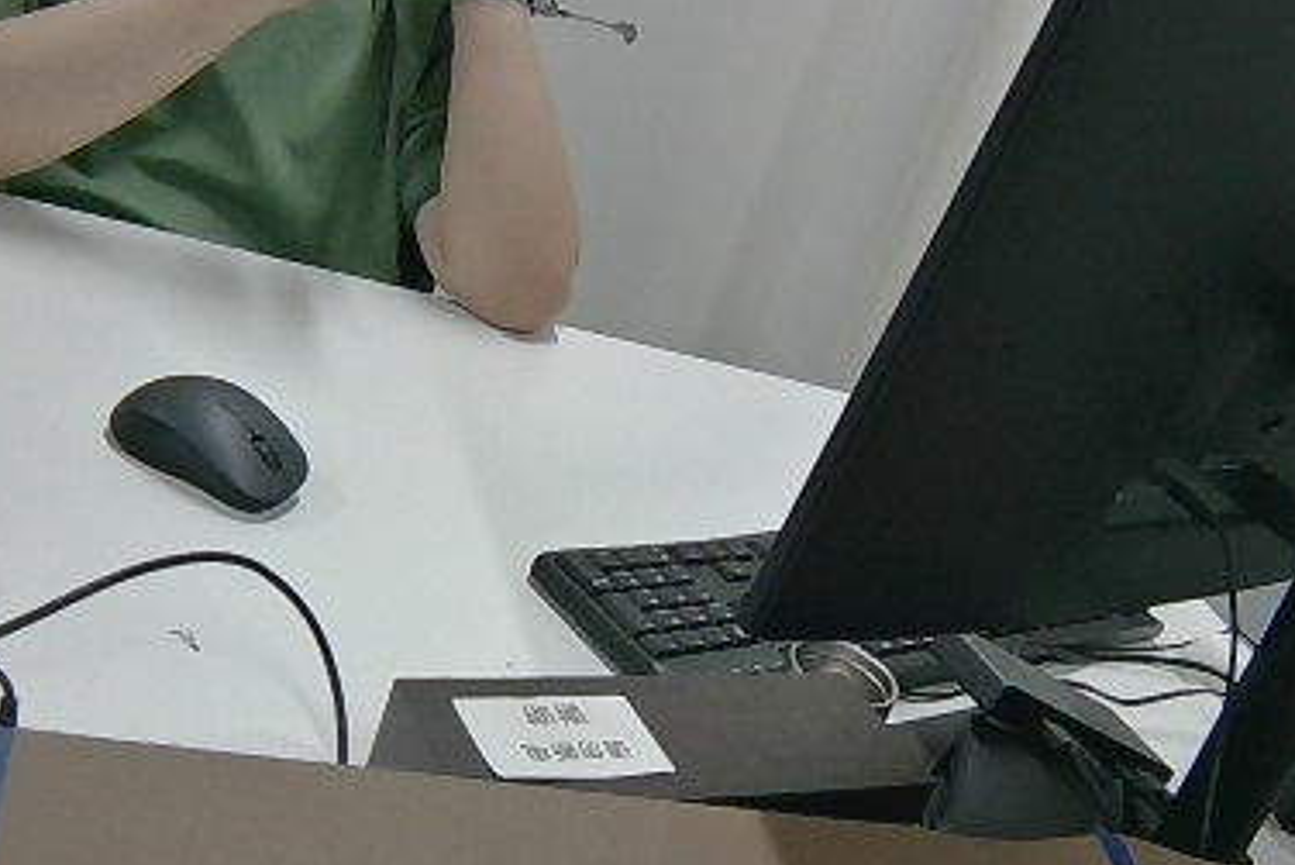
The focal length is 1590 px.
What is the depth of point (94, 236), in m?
1.040
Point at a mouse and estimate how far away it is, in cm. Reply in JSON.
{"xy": [201, 432], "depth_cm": 81.5}
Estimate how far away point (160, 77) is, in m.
0.985
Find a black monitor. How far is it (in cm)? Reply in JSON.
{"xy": [1282, 143], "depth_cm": 60.2}
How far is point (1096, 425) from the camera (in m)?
0.644
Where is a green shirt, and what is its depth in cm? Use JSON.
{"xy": [301, 149], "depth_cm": 116.1}
